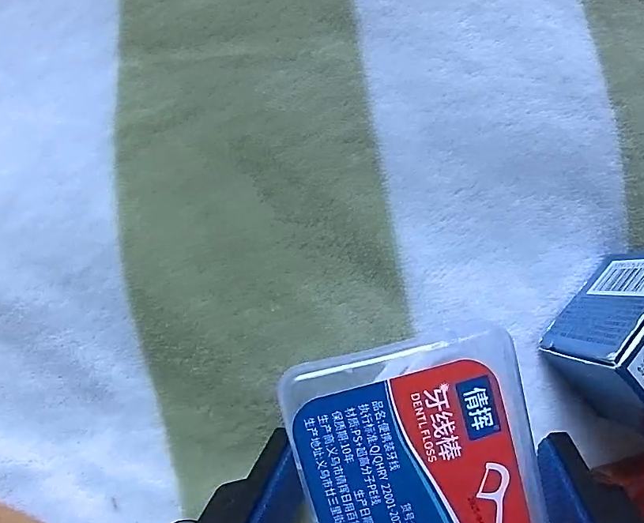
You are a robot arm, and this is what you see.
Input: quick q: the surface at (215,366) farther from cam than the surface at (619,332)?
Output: Yes.
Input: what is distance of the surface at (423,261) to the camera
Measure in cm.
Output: 11.7
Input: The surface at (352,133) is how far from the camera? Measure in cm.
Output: 11.9
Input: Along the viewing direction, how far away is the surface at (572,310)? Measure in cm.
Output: 11.2
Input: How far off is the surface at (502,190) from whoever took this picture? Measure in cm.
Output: 11.7
